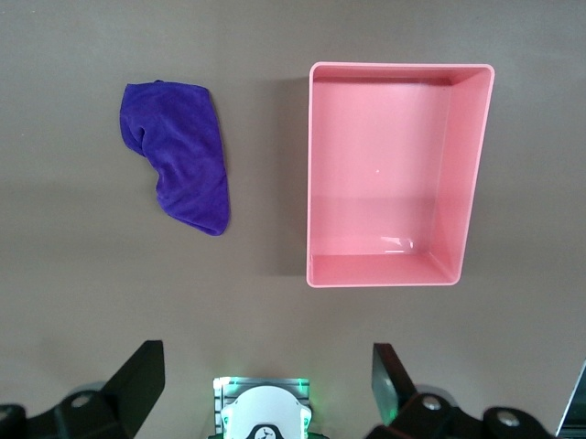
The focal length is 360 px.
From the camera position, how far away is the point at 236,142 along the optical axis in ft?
1.870

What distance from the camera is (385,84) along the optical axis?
0.545 meters

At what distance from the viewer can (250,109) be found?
55.4cm

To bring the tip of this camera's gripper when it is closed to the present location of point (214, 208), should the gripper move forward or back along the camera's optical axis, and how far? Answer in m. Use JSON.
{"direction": "forward", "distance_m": 0.427}

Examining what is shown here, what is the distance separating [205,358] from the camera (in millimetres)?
707

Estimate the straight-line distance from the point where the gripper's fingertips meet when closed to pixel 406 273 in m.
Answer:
0.454

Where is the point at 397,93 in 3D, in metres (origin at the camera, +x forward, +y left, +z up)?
(0.549, -0.160, 0.198)

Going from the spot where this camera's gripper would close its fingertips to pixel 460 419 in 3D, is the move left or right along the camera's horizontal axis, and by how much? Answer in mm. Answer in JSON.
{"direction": "right", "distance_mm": 58}

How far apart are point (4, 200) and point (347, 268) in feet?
1.923

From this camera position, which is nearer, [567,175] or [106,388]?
[106,388]

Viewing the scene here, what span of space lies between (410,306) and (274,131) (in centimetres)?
41.8

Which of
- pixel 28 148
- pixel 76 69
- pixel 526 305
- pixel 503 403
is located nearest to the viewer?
pixel 76 69

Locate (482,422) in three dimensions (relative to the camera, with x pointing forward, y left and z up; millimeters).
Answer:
(99, -53, -57)

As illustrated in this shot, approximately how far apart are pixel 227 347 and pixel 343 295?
254mm

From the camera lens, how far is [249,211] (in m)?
0.609

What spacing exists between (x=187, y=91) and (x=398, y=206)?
390 millimetres

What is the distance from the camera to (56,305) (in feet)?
2.156

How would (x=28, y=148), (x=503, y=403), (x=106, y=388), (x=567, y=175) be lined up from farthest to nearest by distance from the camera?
(x=503, y=403) → (x=567, y=175) → (x=28, y=148) → (x=106, y=388)

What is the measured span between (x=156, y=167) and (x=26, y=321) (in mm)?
416

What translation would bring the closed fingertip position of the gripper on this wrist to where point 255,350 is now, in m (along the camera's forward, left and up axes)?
(0.541, 0.070, -0.199)

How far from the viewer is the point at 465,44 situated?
0.532 meters

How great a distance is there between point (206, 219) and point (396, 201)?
323 mm

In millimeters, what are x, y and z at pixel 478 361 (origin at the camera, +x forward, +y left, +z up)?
(731, -381, -293)

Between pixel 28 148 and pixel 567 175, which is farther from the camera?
pixel 567 175

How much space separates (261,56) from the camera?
0.529 m

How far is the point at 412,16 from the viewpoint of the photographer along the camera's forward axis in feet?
1.696
